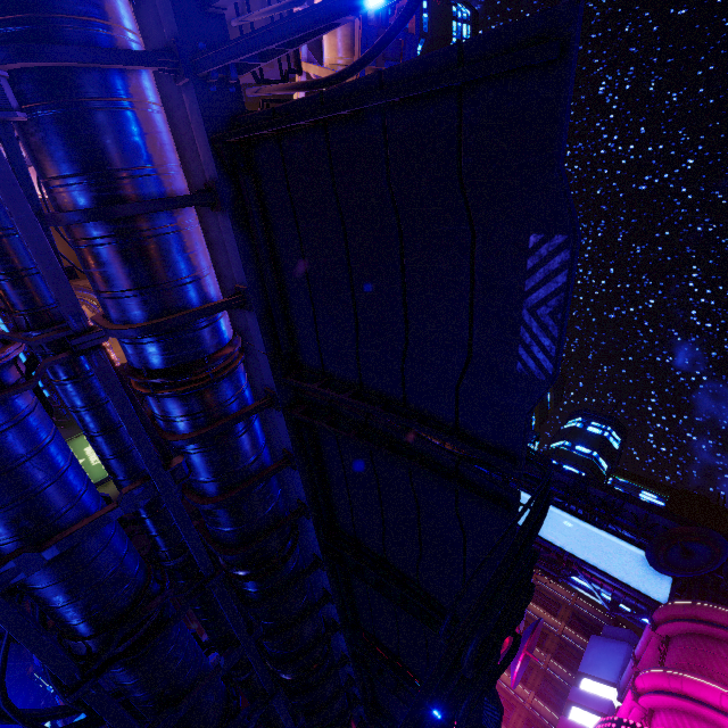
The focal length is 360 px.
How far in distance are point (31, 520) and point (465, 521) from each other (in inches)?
232

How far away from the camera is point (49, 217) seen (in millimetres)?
4508

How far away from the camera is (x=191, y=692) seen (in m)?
7.37

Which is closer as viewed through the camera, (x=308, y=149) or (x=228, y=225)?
(x=308, y=149)

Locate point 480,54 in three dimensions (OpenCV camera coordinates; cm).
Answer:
(88, -234, 275)

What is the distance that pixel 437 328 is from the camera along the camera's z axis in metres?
4.16

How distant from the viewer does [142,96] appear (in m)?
4.51

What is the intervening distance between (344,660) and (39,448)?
443 inches

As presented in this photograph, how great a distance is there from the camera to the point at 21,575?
4.68 meters

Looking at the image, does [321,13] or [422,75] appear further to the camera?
[321,13]

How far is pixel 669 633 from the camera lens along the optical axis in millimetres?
22672

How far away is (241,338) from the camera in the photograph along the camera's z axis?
6945 mm

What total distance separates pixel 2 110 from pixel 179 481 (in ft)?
16.4

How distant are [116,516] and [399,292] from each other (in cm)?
516

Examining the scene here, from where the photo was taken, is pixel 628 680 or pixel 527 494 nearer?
pixel 628 680

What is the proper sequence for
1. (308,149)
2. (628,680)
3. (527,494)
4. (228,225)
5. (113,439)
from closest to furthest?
(308,149) < (228,225) < (113,439) < (628,680) < (527,494)

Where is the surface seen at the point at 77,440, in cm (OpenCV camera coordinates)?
(-2249, 603, 2861)

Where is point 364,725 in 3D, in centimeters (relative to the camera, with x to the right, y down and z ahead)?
(2, 1381, 1391)

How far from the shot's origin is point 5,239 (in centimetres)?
448

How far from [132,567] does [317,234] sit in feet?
20.8

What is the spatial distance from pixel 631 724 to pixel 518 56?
26.8 meters

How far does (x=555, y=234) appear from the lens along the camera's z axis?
2861 millimetres

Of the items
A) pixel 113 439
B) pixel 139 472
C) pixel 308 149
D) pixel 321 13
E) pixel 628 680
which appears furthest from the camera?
pixel 628 680
